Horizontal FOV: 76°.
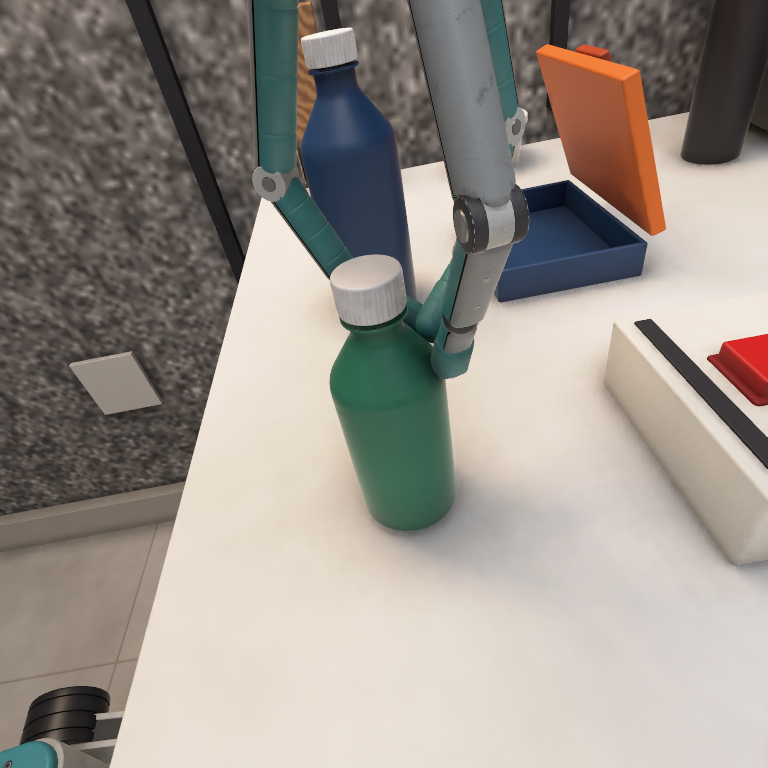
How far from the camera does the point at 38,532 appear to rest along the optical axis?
3.881 ft

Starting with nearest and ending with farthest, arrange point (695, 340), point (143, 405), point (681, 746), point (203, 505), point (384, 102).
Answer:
point (681, 746), point (695, 340), point (203, 505), point (384, 102), point (143, 405)

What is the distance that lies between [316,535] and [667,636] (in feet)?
0.549

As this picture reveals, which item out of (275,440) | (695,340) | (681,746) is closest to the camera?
(681,746)

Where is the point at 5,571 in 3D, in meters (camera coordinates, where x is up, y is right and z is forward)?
(-0.450, -0.908, 1.171)

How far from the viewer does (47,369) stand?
928 millimetres

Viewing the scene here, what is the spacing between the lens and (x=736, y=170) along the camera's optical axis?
0.529m

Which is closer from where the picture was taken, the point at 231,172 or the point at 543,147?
the point at 543,147

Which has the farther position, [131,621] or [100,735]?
[131,621]

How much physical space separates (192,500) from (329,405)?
0.350 feet

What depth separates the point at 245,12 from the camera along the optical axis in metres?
0.622

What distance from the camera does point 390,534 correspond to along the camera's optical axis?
258mm

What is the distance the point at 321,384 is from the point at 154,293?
24.59 inches

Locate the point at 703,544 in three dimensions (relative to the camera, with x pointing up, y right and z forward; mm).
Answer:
(-75, 149, 227)

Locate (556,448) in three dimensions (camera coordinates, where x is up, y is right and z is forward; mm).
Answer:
(-37, 100, 283)

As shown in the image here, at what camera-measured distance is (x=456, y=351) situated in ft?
0.600

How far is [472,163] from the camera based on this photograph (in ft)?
0.368

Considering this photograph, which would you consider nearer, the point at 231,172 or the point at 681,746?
the point at 681,746

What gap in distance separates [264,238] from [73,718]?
61.7 centimetres

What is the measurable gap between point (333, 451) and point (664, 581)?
0.187m

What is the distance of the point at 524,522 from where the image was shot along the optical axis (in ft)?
0.822

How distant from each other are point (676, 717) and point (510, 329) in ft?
0.843

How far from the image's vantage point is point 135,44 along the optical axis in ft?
2.070
